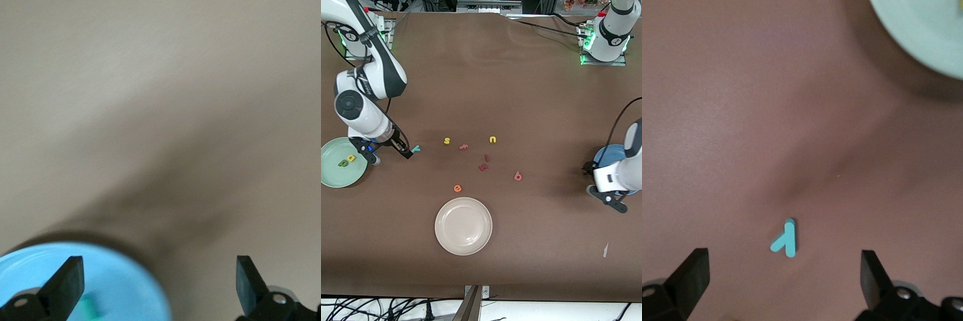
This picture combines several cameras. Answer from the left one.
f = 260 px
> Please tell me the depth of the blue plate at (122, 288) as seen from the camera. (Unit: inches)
10.1 inches
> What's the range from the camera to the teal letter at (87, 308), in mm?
261 millimetres
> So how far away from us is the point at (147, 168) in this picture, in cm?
24.5 centimetres
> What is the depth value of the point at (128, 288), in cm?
25.6 centimetres
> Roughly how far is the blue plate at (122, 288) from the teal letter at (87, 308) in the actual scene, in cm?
4.2 centimetres
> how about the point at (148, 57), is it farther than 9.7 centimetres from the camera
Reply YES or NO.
YES
